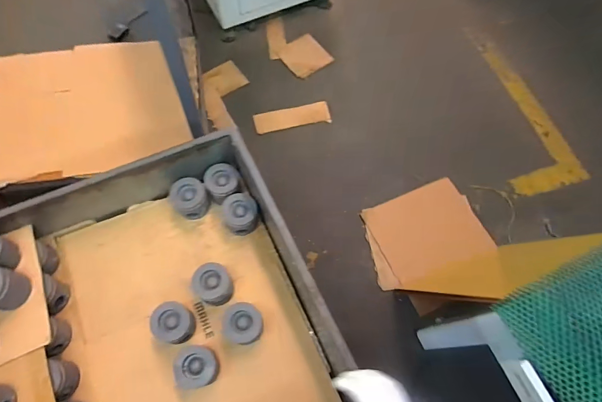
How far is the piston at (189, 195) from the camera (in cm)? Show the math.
Edges: (189, 177), (189, 218)
Actual size ~ 11.1 cm
Size in pixels = 218 - 177 = 41 px
Focal length ~ 340 px
Depth = focal length * actual size / size in pixels = 340 * 11.1 / 41 = 92.0 cm
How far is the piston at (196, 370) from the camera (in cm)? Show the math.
Edges: (172, 368), (219, 368)
Actual size ~ 10.6 cm
Size in pixels = 219 - 172 = 47 px
Depth = focal length * actual size / size in pixels = 340 * 10.6 / 47 = 76.7 cm
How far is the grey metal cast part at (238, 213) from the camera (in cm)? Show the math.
Edges: (240, 192), (240, 235)
Actual size ~ 11.2 cm
Size in pixels = 235 - 192 = 43 px
Depth = focal length * actual size / size in pixels = 340 * 11.2 / 43 = 88.6 cm
